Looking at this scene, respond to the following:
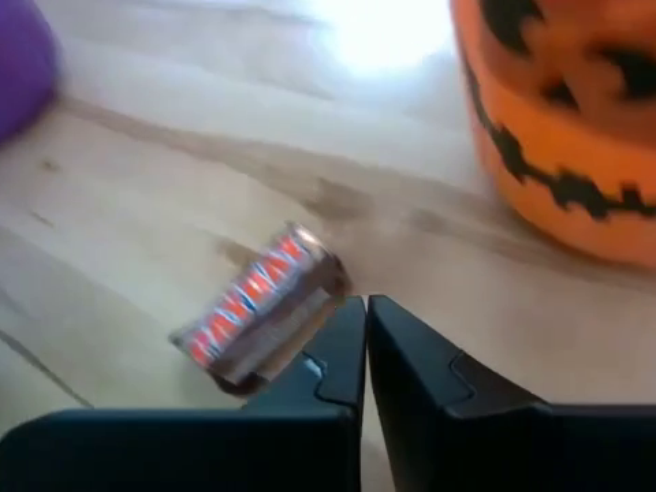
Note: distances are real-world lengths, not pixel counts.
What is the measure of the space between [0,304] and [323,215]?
0.547 ft

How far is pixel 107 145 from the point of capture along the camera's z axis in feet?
0.847

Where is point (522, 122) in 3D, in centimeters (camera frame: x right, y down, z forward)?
(4.7, -3.0, 10.6)

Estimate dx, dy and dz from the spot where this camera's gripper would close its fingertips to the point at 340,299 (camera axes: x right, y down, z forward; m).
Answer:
(-0.007, 0.003, 0.065)

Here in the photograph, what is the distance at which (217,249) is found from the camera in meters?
0.202

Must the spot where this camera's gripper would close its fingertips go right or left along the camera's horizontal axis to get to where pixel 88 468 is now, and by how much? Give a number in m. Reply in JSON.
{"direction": "left", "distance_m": 0.032}

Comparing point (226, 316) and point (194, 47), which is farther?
point (194, 47)

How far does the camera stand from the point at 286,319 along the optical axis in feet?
0.527

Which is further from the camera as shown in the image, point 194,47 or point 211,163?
point 194,47

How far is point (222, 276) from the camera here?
0.195 m

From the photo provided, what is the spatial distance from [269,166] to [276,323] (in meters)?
0.090

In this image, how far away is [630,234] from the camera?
0.396 ft

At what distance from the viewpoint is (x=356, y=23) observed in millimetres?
254

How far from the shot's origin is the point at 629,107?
8.3 centimetres

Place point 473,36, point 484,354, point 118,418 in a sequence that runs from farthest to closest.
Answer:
point 484,354
point 473,36
point 118,418

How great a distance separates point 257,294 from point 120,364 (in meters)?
0.076

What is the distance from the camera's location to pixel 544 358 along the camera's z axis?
14.6 centimetres

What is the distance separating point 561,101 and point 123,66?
0.945ft

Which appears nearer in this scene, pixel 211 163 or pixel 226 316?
pixel 226 316

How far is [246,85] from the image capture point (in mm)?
252

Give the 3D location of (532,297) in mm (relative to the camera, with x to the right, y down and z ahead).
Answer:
(72, 18, 157)

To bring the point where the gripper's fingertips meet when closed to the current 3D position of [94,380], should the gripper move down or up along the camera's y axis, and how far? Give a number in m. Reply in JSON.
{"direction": "down", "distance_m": 0.038}

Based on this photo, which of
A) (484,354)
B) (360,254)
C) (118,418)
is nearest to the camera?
(118,418)

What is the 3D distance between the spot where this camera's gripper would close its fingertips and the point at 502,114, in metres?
0.060

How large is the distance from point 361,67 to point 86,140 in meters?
0.167

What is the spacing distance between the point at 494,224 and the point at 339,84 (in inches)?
4.49

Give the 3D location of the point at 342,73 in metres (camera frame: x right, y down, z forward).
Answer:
(0.008, -0.092, 0.237)
